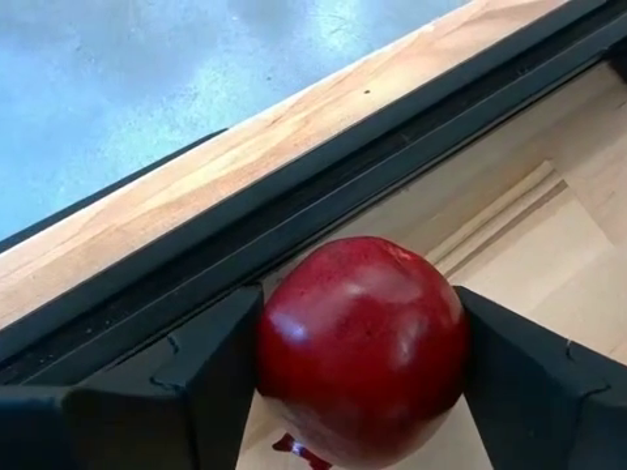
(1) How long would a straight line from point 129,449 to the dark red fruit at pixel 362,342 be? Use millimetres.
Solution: approximately 46 millimeters
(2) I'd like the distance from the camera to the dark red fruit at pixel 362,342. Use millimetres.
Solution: approximately 80 millimeters
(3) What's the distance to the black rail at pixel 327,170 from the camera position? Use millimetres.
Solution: approximately 115 millimeters
